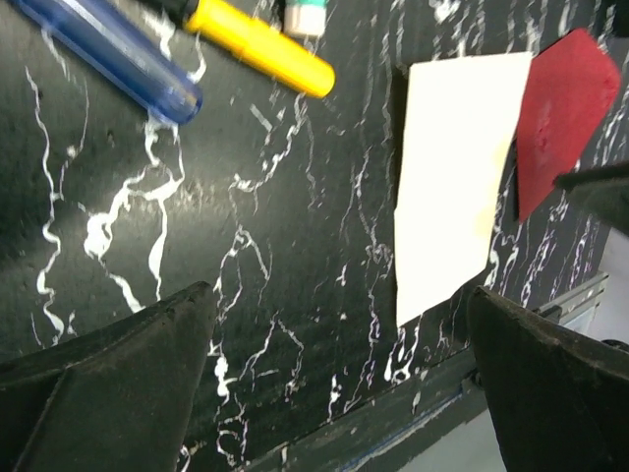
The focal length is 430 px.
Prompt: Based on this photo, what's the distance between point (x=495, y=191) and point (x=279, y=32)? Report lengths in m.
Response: 0.268

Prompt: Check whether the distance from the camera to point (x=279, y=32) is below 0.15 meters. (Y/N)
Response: N.

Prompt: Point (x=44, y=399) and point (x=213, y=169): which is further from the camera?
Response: point (x=213, y=169)

